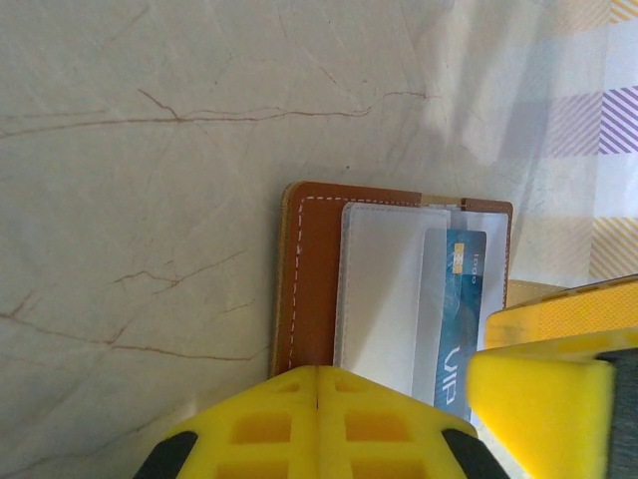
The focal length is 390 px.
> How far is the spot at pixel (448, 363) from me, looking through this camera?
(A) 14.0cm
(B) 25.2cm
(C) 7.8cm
A
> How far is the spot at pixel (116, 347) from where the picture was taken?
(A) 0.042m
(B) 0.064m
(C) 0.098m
B
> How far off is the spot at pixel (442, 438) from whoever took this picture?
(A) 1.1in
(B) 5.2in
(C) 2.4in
C
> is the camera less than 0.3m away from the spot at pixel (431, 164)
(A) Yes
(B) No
A
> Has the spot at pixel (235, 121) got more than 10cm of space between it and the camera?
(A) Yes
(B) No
B
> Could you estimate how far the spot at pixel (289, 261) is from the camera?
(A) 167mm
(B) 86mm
B
